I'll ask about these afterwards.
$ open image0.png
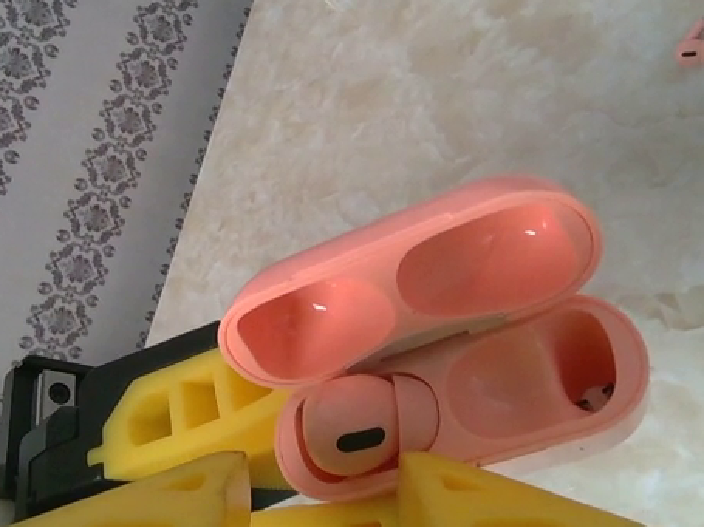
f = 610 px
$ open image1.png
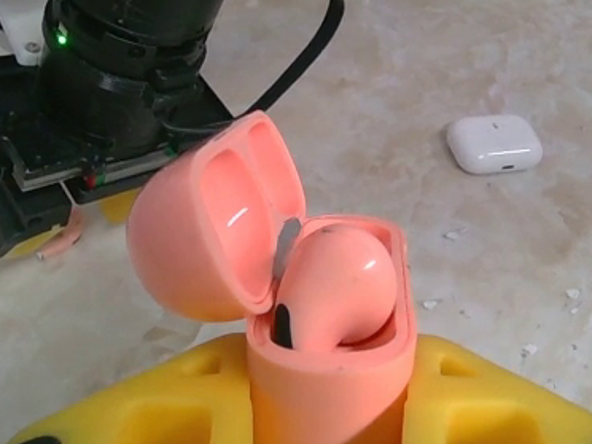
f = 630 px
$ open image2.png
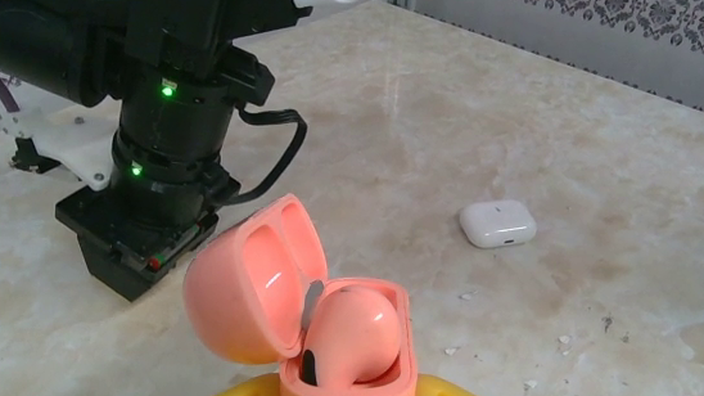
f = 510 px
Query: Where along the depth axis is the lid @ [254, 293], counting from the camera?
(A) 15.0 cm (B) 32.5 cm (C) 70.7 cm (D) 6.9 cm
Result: (D)
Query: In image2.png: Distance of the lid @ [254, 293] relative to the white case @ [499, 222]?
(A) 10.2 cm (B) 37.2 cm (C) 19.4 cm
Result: (B)
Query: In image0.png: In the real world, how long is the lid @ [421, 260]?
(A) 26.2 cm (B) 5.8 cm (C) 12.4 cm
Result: (B)
